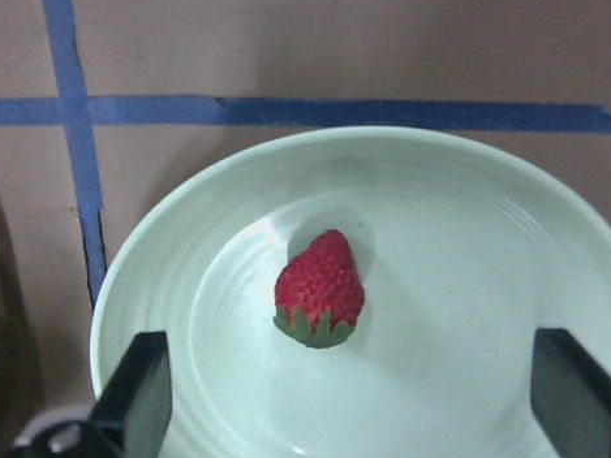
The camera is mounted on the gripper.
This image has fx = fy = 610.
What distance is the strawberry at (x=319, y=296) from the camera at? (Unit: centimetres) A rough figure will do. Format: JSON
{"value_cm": 19}
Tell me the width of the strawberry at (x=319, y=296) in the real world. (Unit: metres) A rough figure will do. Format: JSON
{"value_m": 0.03}
